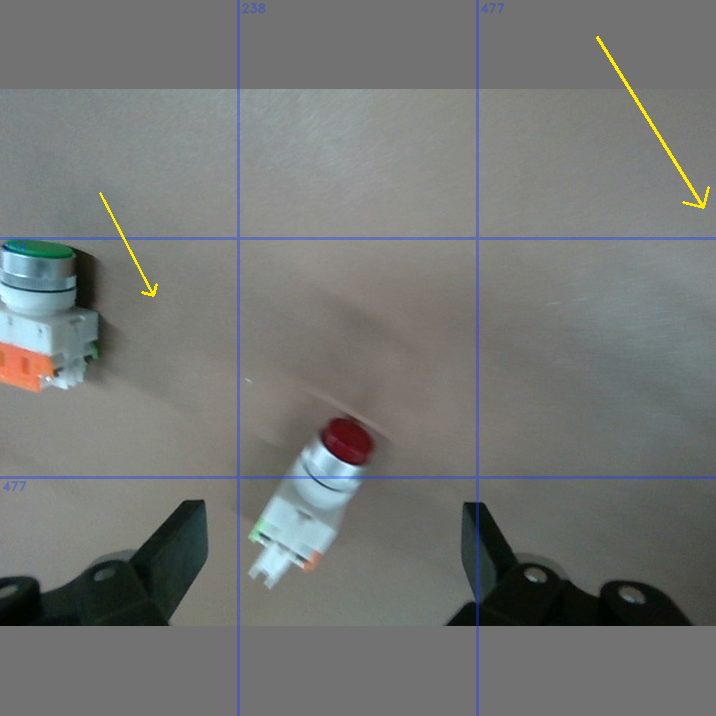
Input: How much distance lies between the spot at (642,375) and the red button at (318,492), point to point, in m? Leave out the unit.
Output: 0.147
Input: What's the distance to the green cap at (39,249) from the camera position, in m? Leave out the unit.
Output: 0.184
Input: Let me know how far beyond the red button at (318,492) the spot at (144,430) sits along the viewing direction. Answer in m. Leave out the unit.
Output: 0.040
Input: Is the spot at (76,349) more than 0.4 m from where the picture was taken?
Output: no
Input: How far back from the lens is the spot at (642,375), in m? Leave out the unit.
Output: 0.183
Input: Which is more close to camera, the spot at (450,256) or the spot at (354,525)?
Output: spot at (450,256)
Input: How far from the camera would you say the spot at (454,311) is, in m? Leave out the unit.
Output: 0.185
